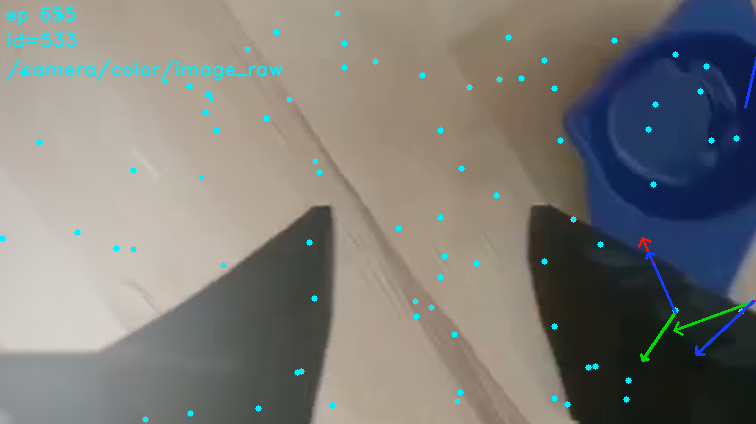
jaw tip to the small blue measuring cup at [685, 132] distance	8.9 cm.
